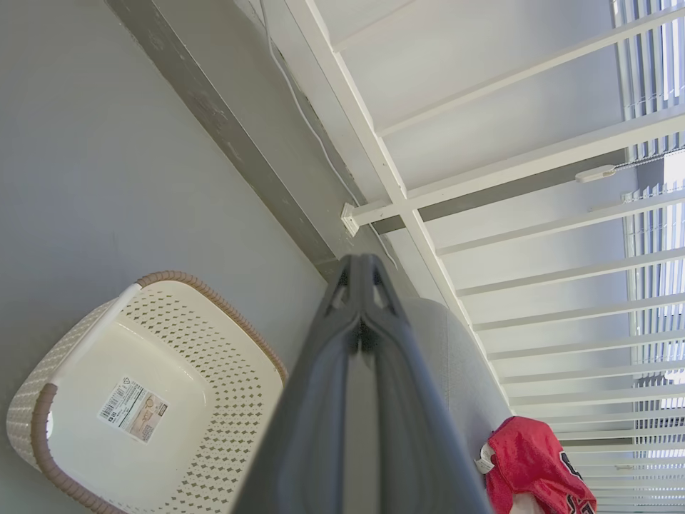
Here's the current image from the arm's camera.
<question>Depth estimate for point (215, 351), please. Answer in a sentence.</question>
<answer>I'd say 506 millimeters.</answer>
<question>What's the straight distance from point (653, 327) over to point (210, 387)? Tell me briefly.</question>
<answer>Looks like 1429 millimeters.</answer>
<question>Of point (551, 305) and point (529, 283), which lies nearer to the camera? Answer in a sentence.</question>
<answer>Point (529, 283) is closer.</answer>
<question>Please estimate how far point (215, 351) lies from point (564, 402). Tell me briefly.</question>
<answer>Around 1627 millimeters.</answer>
<question>What distance is there between point (529, 283) and point (551, 305)? Tell me briefly.</question>
<answer>Estimated: 327 millimeters.</answer>
<question>How far is point (564, 402) from where the picture was taken? Tell me briefly.</question>
<answer>Looks like 1518 millimeters.</answer>
